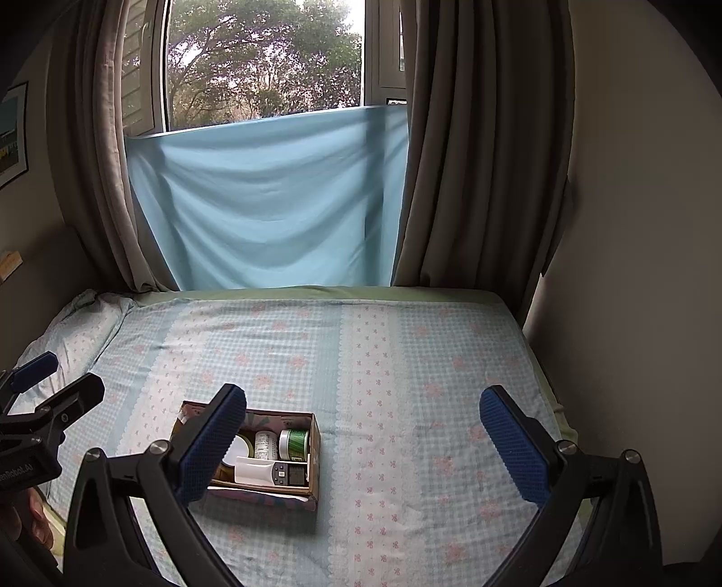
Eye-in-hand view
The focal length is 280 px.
Tell me if pixel (402, 268) is farther away than pixel (190, 468). Reply YES or NO.
YES
What's the depth to pixel (462, 512)? Give it in cm.
42.1 cm
Depth to pixel (243, 271), please. Give it in cm.
120.0 cm
